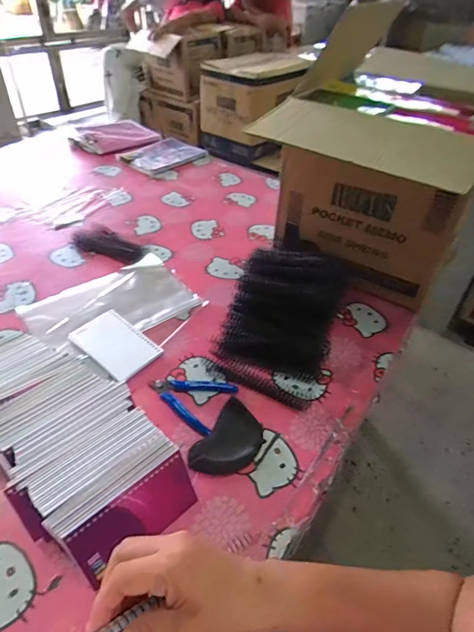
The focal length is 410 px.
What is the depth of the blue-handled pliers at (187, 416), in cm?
56.5
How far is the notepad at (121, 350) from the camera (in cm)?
62.5
